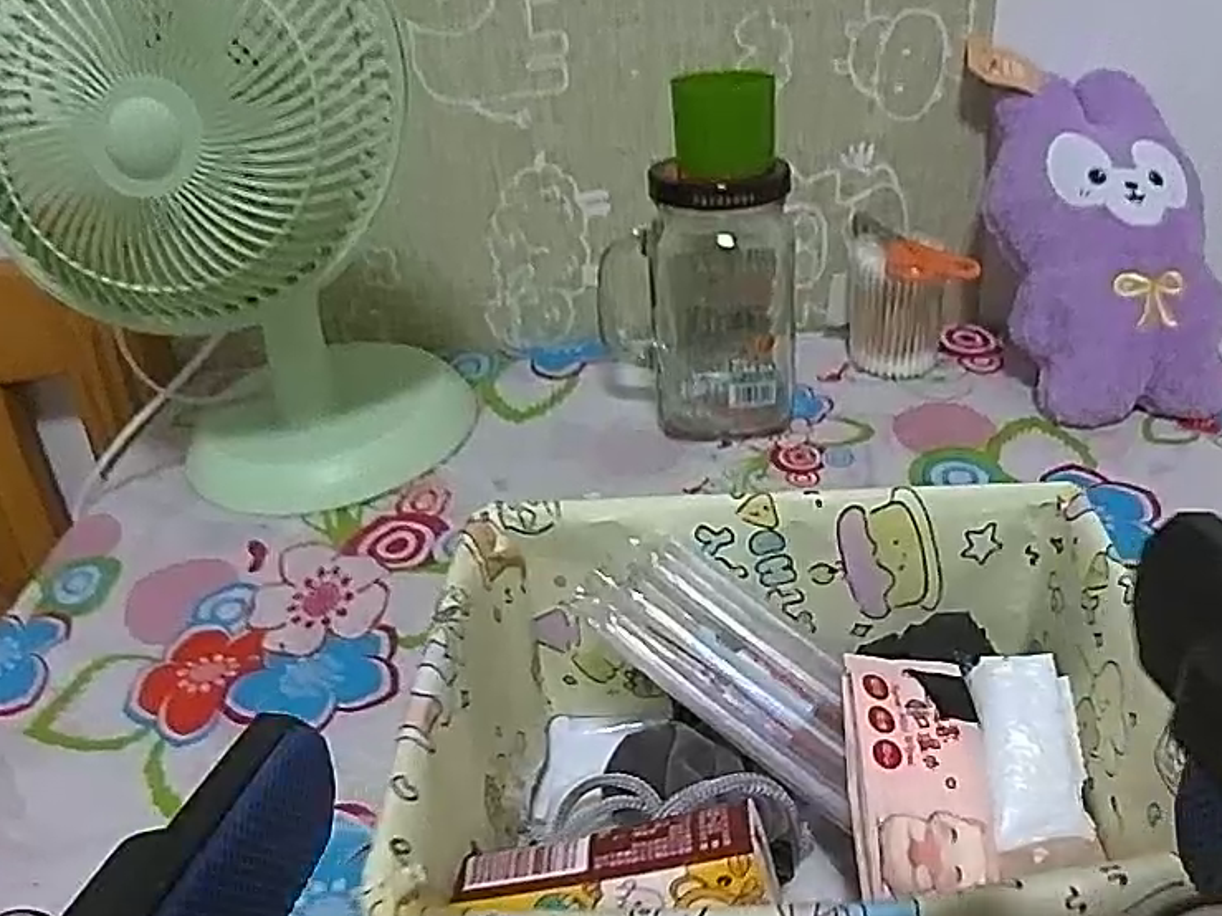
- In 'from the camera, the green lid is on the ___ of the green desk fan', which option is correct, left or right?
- Right
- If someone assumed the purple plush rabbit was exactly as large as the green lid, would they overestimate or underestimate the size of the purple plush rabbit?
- Underestimate
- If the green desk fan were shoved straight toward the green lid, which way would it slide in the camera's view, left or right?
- Right
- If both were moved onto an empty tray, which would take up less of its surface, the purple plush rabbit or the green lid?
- The green lid
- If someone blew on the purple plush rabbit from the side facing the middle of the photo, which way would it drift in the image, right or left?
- Right
